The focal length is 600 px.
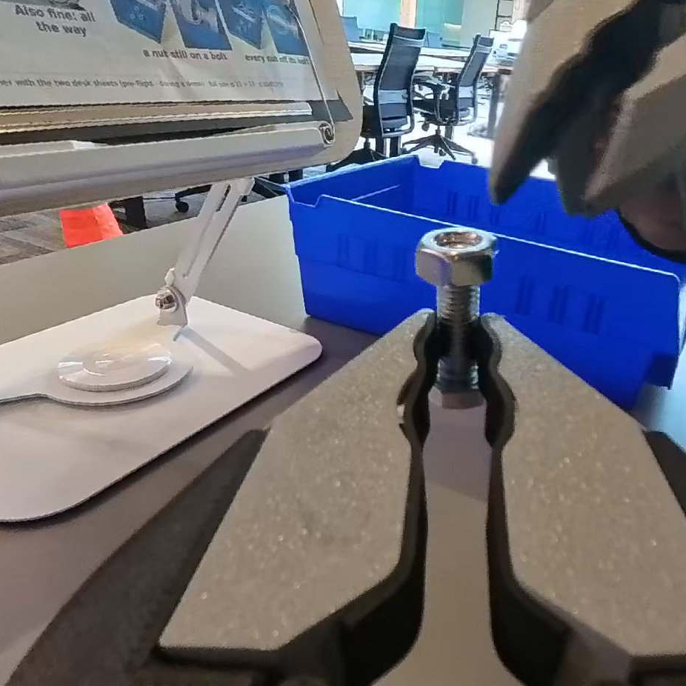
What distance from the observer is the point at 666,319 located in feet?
1.078

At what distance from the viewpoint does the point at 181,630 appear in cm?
6.9

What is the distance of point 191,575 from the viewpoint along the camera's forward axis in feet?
0.248

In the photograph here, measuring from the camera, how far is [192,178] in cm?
31.1

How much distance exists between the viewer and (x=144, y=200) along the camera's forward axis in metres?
3.460

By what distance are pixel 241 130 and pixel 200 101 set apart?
23 millimetres

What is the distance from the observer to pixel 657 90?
12.1 cm

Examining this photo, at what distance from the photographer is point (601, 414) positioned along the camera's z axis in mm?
92

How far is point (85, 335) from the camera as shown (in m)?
0.451

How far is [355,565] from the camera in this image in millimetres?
73

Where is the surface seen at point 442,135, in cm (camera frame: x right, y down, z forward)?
(84.2, -163.3, 477.0)

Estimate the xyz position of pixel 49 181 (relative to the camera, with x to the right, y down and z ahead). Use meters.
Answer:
(-0.102, -0.057, 0.247)

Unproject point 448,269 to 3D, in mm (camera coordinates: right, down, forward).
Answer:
(23, -15, 123)
